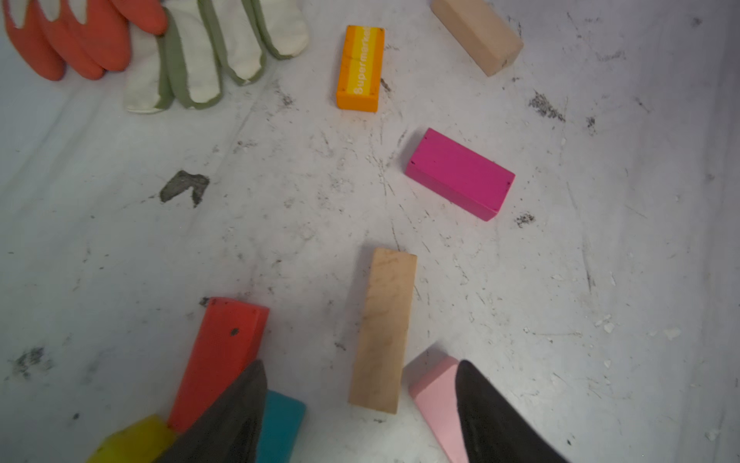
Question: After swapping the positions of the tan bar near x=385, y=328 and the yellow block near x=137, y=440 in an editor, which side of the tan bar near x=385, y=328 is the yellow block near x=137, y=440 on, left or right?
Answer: right

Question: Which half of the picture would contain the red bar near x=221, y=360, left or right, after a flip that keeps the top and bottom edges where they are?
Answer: right

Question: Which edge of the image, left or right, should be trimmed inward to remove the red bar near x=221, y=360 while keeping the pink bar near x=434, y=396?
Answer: left

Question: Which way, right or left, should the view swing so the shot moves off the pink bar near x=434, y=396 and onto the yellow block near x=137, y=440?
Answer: left

